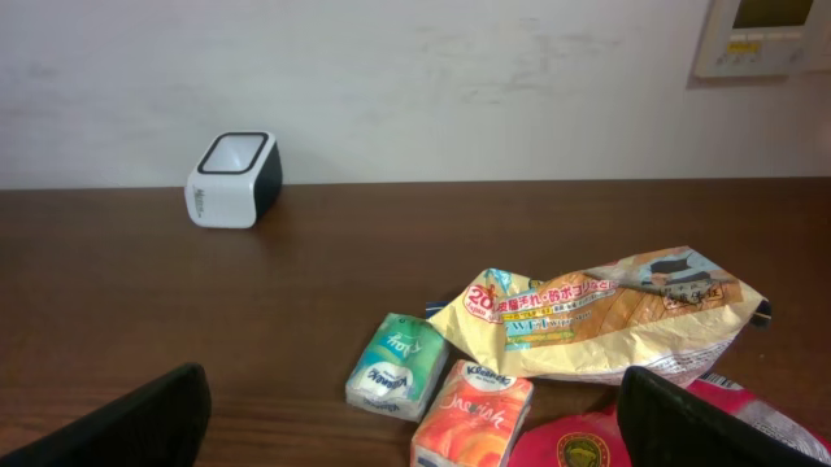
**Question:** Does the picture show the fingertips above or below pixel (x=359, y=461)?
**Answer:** above

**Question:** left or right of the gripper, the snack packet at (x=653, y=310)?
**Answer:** right

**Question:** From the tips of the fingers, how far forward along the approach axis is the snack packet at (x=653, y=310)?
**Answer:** approx. 11.0 centimeters

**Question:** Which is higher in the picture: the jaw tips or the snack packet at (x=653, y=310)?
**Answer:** the snack packet at (x=653, y=310)

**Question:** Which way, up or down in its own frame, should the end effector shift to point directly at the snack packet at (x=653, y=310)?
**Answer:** down

